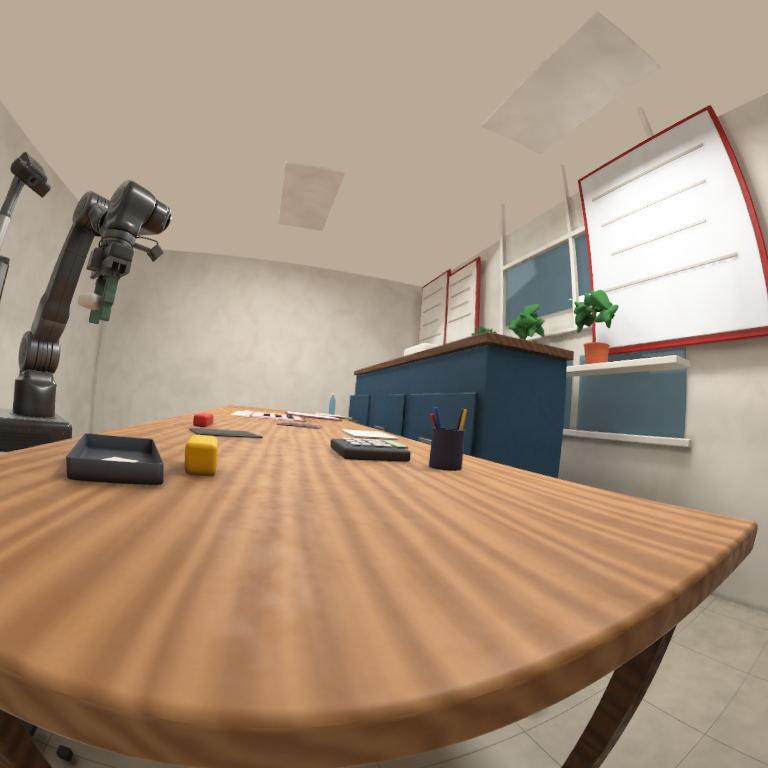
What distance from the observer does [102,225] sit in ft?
1.945

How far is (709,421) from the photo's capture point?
1.460 metres

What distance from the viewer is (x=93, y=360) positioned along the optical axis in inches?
158.43

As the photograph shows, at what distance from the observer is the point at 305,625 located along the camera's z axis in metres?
0.200

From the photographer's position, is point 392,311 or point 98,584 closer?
point 98,584

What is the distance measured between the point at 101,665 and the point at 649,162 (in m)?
3.121

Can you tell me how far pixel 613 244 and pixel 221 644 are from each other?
9.574 ft

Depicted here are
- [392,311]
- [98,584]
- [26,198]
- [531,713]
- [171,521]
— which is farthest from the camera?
[392,311]

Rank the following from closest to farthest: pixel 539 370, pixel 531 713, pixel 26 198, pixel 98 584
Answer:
pixel 531 713
pixel 98 584
pixel 539 370
pixel 26 198

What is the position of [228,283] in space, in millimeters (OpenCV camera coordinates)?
(-2299, -1486, 4801)

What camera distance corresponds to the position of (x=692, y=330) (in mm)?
1532

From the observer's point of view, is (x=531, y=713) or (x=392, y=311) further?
(x=392, y=311)

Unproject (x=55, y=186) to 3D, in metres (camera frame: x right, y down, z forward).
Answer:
(-3.485, -2.095, 2.211)

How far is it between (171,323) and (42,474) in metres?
5.017

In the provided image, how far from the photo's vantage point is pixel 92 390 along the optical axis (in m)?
4.068

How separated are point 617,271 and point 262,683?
2.806 meters

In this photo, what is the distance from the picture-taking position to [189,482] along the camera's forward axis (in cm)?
50.9

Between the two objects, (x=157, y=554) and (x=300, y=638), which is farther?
(x=157, y=554)

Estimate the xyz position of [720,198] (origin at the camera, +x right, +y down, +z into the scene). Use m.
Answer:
(1.996, -1.100, 1.231)

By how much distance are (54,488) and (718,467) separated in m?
2.577

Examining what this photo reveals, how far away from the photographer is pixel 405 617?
223mm

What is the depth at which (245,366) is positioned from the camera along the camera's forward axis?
4.858m

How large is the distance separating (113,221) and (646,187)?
9.491ft
